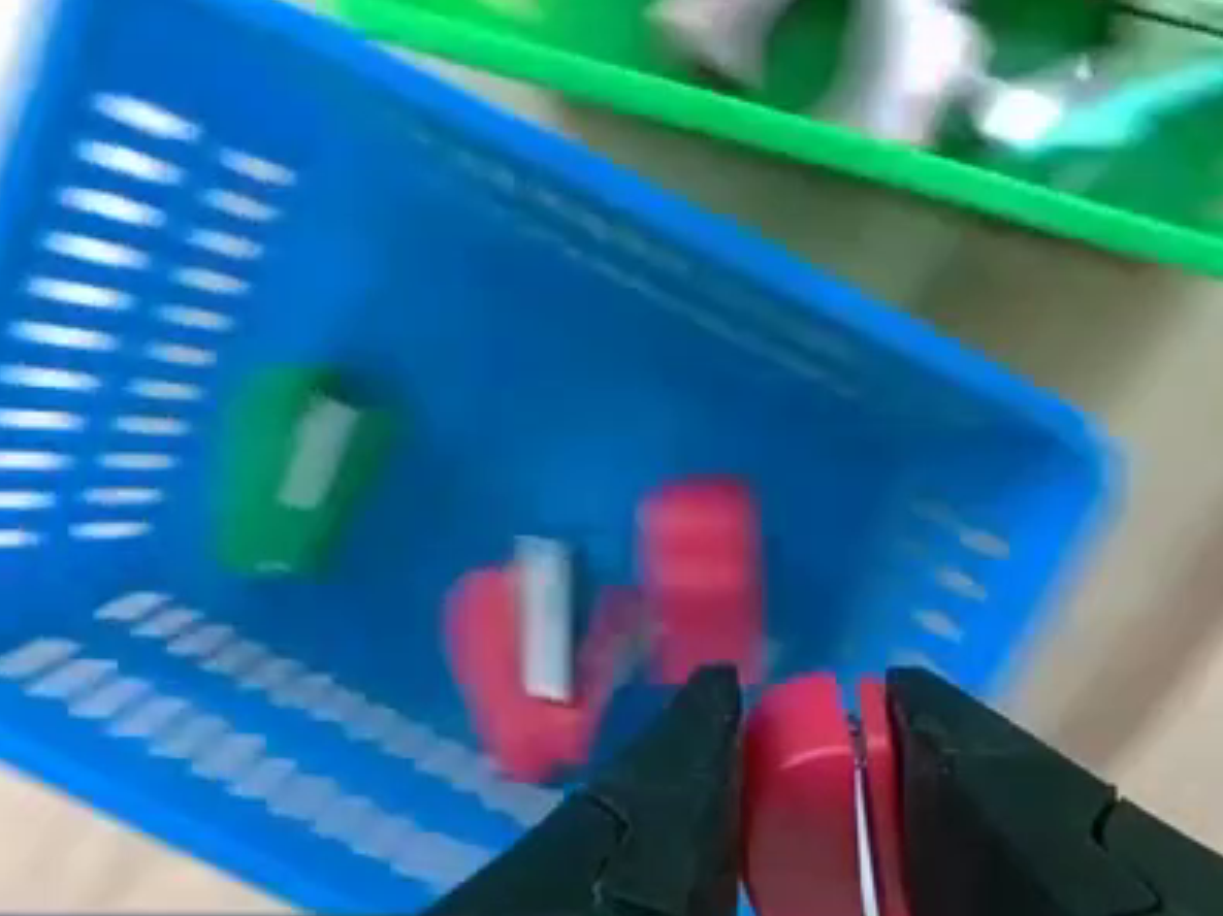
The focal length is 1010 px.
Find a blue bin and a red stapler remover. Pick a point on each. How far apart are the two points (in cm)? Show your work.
Blue bin: at (267, 205), depth: about 18.3 cm
Red stapler remover: at (825, 861), depth: about 9.3 cm
Offset across the image: about 13.1 cm
Depth offset = 18.3 - 9.3 = 9.0 cm
Total distance = sqrt(offset across the image^2 + depth offset^2) = sqrt(13.1^2 + 9.0^2) = 15.9 cm
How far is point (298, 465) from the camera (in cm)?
18.2
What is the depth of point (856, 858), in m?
0.093
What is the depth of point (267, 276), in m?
0.188
